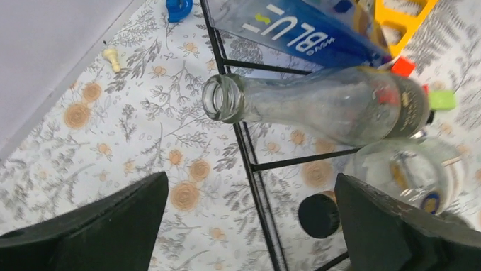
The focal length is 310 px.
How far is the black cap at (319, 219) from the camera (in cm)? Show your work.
True size: about 2.8 cm
Opposite edges: (313, 195), (324, 238)
Size in the image = sqrt((324 - 313)^2 + (238 - 195)^2) = 44 px
Depth = focal length * true size / size in the image = 310 * 2.8 / 44 = 19.7 cm
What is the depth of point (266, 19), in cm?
23.2
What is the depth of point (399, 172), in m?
0.255
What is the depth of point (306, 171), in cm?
41.6
